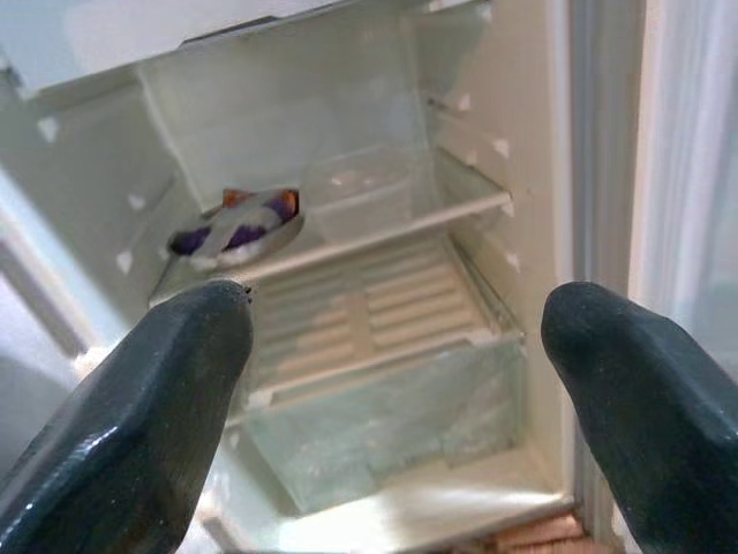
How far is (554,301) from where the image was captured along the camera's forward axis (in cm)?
9.9

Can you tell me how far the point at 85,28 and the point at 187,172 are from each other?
0.325m

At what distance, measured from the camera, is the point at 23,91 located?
0.375 m

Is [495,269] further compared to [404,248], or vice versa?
[404,248]

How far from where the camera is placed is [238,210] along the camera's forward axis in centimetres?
54.9

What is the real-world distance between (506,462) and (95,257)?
585 millimetres

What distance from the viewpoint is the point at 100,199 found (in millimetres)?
448

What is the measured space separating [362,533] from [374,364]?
0.869ft

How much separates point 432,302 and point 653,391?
558mm

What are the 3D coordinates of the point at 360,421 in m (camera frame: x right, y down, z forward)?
(-0.015, 0.190, 0.613)

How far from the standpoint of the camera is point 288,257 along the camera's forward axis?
49.2 cm

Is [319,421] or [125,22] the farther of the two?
[319,421]

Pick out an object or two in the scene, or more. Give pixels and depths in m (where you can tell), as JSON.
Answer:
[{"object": "clear box", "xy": [363, 185]}, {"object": "covered dish", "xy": [235, 223], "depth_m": 0.522}, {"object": "crisper drawer", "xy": [381, 427], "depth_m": 0.627}]

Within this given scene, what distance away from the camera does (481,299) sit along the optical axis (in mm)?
609

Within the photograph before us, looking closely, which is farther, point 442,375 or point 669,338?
point 442,375

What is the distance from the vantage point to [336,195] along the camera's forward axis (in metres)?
0.468

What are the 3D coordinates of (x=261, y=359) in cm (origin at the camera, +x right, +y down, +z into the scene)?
(-14.4, 10.9, 61.1)

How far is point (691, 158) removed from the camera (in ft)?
0.792
